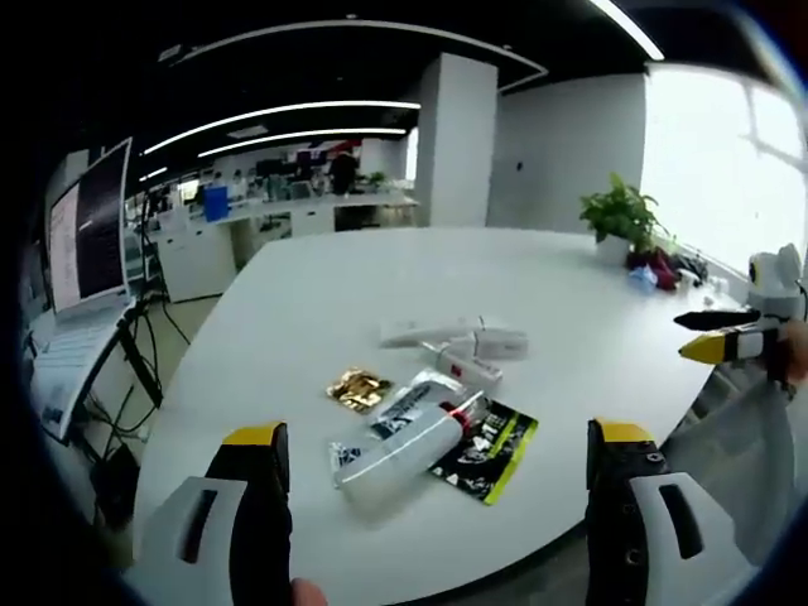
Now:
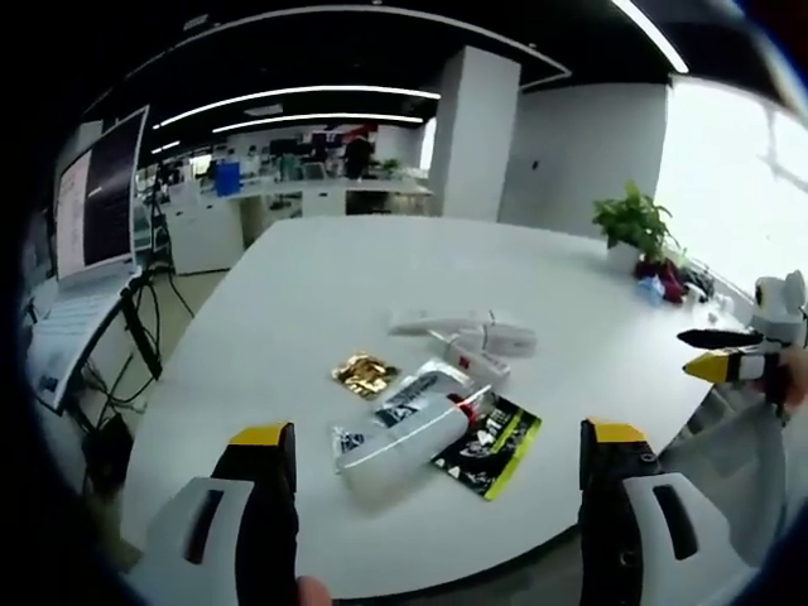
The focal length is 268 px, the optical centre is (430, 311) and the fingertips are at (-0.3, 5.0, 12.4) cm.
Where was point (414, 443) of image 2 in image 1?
[408, 453]
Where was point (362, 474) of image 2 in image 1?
[360, 486]
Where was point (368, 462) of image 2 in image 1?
[364, 475]
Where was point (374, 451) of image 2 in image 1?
[370, 464]
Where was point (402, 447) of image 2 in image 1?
[397, 458]
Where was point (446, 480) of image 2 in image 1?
[444, 488]
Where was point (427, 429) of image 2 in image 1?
[421, 439]
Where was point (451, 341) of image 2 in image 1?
[441, 350]
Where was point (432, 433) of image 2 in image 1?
[426, 443]
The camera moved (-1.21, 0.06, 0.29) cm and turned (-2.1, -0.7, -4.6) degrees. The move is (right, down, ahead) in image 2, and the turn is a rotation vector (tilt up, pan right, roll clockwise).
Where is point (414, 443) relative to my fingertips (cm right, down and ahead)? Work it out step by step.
In image 1: (408, 453)
Lens distortion: too large to triangulate
Estimated depth: about 20.5 cm
Right of the camera: about -1.4 cm
Down from the camera: about 11.0 cm
From the fingertips = (right, down, depth) - fingertips = (-1.4, 11.0, 20.5) - (-0.3, 5.0, 12.4) = (-1.1, 6.0, 8.1) cm
Would the fingertips close on that exact spot? no
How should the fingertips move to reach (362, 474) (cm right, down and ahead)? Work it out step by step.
In image 1: (360, 486)
Lens distortion: too large to triangulate
Estimated depth: about 18.1 cm
Right of the camera: about -5.5 cm
Down from the camera: about 13.0 cm
From the fingertips = (right, down, depth) - fingertips = (-5.5, 13.0, 18.1) - (-0.3, 5.0, 12.4) = (-5.2, 8.0, 5.7) cm
Would the fingertips close on that exact spot? no
